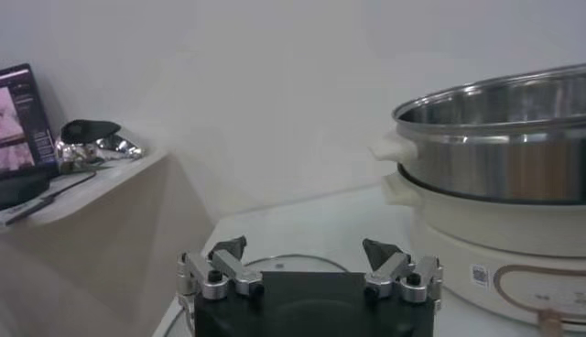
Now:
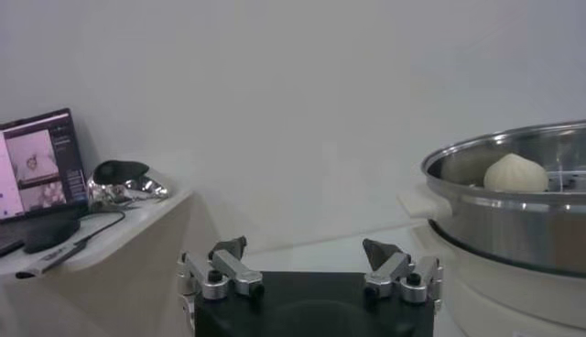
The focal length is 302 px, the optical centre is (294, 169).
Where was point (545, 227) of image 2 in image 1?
[500, 158]
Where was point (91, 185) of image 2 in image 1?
[59, 146]
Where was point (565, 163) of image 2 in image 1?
[529, 113]
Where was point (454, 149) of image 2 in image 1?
[426, 100]
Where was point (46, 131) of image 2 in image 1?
[5, 88]
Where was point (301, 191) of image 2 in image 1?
[279, 151]
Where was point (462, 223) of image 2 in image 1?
[427, 163]
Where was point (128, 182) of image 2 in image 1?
[99, 141]
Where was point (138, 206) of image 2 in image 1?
[111, 165]
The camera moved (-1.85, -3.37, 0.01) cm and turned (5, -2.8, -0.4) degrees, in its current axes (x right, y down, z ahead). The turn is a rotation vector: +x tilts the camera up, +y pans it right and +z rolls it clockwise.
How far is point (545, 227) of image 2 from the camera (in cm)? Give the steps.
Match in image 1: (500, 158)
Lens distortion: small
Corrected for the turn = (500, 158) rotated by (-5, 2.8, 0.4) degrees = (523, 186)
Disparity in y = 186 - 227 = -41 px
Pixels from centre = 186 - 169 = 17 px
Depth = (focal length * move down - pixels from centre * move ahead) / disparity = (302 * (-3.37) - 17 * 0.01) / (-41) = (-1017.74 - 0.17) / (-41) = -1017.91 / (-41) = 24.8 cm
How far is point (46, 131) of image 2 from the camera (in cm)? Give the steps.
Match in image 1: (5, 88)
Lens distortion: small
Corrected for the turn = (5, 88) rotated by (-5, 2.8, 0.4) degrees = (37, 117)
Disparity in y = 117 - 131 = -14 px
Pixels from centre = 117 - 169 = -52 px
Depth = (focal length * move down - pixels from centre * move ahead) / disparity = (302 * (-3.37) - (-52) * 0.01) / (-14) = (-1017.74 - (-0.52)) / (-14) = -1017.22 / (-14) = 72.7 cm
